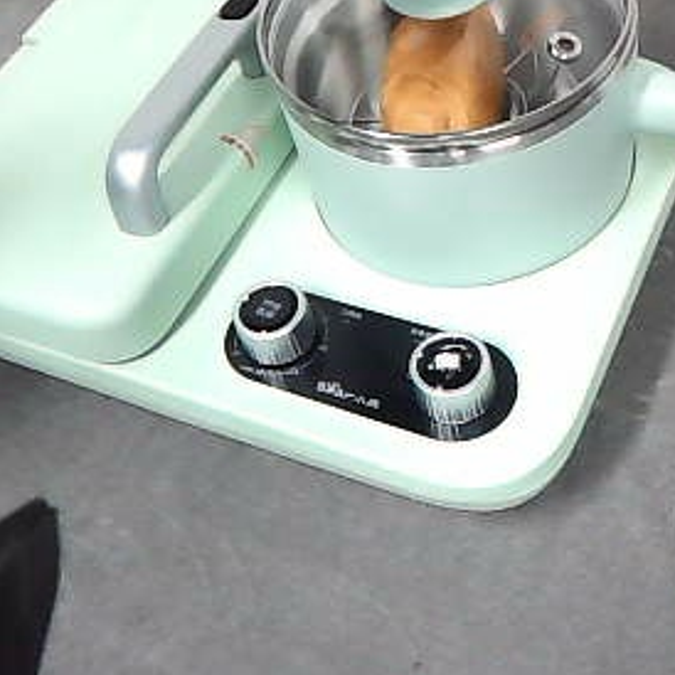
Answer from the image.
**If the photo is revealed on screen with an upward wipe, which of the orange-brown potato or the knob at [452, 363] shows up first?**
the knob

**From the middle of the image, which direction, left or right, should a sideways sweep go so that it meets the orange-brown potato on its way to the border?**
right

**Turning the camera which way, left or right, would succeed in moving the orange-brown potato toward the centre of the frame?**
right

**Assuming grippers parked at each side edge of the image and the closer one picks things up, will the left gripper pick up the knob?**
no

